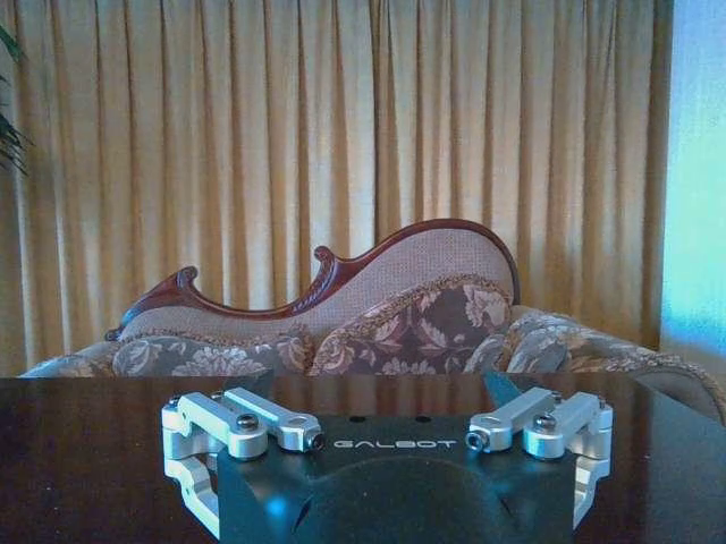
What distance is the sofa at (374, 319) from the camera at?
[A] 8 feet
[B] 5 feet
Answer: B
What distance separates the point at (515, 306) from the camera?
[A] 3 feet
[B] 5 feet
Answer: B
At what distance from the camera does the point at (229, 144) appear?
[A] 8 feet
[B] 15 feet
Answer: A
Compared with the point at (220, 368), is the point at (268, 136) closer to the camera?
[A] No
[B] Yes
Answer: A
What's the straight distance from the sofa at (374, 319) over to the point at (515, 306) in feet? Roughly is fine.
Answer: 2 feet
